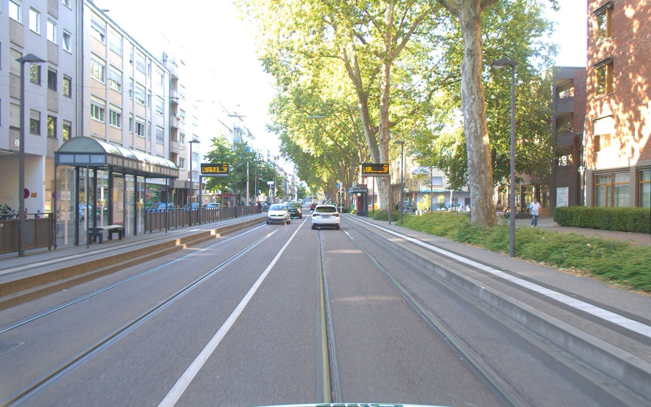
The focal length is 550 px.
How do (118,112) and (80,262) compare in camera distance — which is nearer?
(80,262)

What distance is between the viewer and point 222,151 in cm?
6853

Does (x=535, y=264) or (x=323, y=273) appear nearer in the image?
(x=535, y=264)

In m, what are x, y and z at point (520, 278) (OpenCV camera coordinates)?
(3.05, 1.20, 8.79)

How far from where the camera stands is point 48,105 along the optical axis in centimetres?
3272

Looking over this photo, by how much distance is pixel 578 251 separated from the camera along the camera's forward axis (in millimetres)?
10726

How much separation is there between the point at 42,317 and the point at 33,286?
174 cm

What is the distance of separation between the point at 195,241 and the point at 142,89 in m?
34.3

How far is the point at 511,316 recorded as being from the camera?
270 inches

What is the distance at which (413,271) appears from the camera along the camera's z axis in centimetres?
1226

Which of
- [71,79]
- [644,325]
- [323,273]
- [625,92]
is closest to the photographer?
[644,325]

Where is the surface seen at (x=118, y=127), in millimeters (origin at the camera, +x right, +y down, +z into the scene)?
(-17606, -5752, 45353)

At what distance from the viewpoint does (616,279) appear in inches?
353

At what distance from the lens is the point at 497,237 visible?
15046 mm

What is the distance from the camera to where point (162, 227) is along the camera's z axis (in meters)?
25.2

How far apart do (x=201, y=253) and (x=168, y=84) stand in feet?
150

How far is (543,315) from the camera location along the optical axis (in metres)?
5.97

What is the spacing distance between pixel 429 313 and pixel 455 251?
6.37 metres

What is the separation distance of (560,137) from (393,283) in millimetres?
46064

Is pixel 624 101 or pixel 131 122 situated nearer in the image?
pixel 624 101

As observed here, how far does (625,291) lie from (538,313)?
239 cm

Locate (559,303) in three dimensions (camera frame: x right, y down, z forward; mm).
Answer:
(2805, 1205, 6699)

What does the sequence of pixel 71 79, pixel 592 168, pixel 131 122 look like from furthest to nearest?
pixel 131 122
pixel 71 79
pixel 592 168
